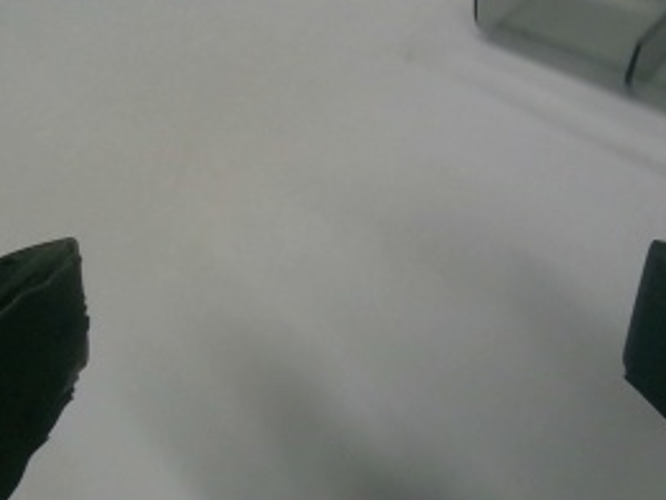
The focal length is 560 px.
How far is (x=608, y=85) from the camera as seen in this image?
0.201m

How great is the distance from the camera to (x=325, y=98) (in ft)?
0.734

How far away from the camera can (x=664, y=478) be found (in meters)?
0.136

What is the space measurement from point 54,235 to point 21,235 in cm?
1.5

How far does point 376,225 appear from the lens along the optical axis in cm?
18.7

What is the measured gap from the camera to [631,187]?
179 mm

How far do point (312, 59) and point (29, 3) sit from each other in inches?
7.63

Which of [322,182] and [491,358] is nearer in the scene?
[491,358]

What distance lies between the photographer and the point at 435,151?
19.9 cm

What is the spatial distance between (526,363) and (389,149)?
89mm

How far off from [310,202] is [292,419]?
0.076 metres

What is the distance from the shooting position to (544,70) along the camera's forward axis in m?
0.211

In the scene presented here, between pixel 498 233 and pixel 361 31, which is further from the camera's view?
pixel 361 31

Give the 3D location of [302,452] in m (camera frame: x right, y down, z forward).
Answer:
(-0.009, 0.055, 0.152)

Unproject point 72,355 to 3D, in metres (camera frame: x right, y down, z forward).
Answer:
(-0.038, 0.015, 0.079)

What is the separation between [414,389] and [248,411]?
1.87 inches

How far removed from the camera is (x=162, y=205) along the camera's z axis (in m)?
0.207

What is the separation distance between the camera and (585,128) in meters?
0.194

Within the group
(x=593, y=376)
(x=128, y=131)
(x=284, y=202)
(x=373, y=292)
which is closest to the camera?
(x=593, y=376)

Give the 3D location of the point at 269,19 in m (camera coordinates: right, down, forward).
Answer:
(-0.031, -0.110, 0.259)

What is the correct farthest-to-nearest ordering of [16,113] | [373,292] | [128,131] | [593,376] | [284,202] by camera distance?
[16,113]
[128,131]
[284,202]
[373,292]
[593,376]

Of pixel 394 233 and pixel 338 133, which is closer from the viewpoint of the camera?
pixel 394 233

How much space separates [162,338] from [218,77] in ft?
0.406
